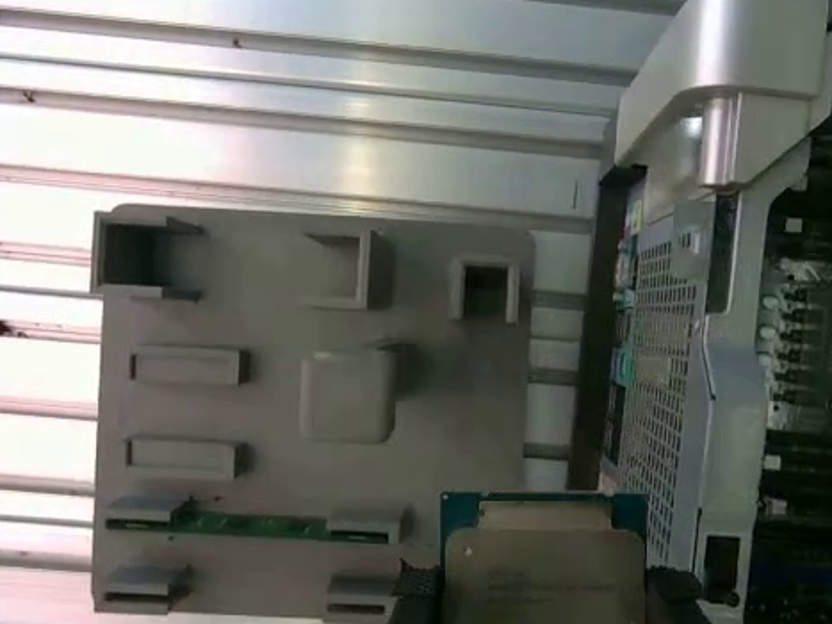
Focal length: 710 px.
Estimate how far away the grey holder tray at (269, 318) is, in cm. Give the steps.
Actual size ≈ 21.7 cm
Edges: (98, 410), (526, 424)
Size in the image = sqrt((526 - 98)^2 + (424 - 410)^2) = 428 px
Distance from the camera = focal length * actual size / size in the image = 710 * 21.7 / 428 = 36.0 cm
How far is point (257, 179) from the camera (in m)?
0.364
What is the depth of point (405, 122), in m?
0.366
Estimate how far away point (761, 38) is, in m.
0.201
